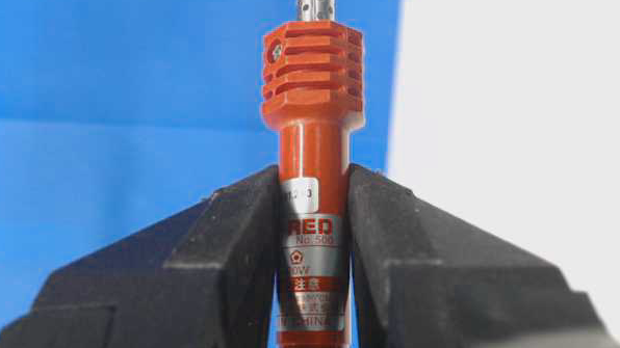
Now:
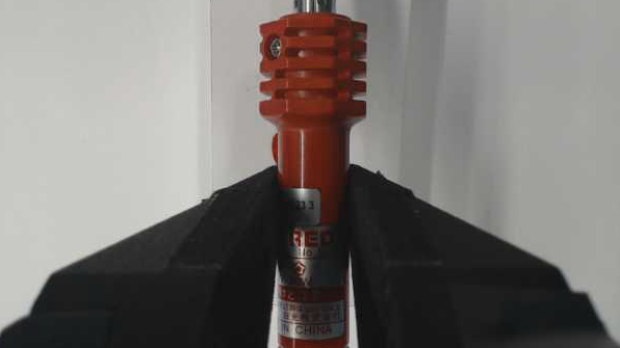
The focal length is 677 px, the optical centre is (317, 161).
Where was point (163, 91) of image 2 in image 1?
out of view
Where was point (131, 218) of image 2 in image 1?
[527, 75]
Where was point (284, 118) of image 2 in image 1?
moved
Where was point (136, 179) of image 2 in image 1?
[535, 40]
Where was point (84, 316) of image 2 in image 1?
on the gripper
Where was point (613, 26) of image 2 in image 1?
out of view
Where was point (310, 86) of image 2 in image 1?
moved
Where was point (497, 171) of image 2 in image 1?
out of view
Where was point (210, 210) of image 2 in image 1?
on the gripper
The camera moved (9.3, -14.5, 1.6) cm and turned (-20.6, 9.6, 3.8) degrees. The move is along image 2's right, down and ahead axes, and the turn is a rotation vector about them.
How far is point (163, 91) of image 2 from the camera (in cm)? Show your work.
In image 1: out of view, so can't triangulate
Depth ≈ 21.1 cm
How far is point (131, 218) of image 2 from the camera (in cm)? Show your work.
In image 1: (527, 75)
Lens distortion: small
Corrected for the turn = (527, 75) rotated by (20.6, -9.6, -3.8) degrees = (409, -200)
Parallax in y = -200 - 218 = -418 px
Pixels from centre = -200 - 161 = -361 px
Depth = (focal length * move down - pixels from centre * move ahead) / parallax = (677 * (-14.5) - (-361) * 1.6) / (-418) = (-9816.5 - (-577.6)) / (-418) = -9238.9 / (-418) = 22.1 cm
